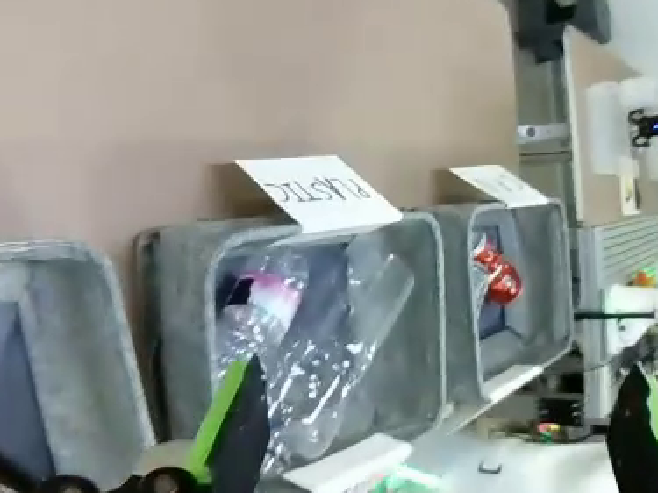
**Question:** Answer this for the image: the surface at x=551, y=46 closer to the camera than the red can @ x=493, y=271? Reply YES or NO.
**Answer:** NO

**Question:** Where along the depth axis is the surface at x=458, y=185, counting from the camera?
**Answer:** 0.82 m

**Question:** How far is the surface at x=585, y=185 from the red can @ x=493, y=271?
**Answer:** 1.18 m

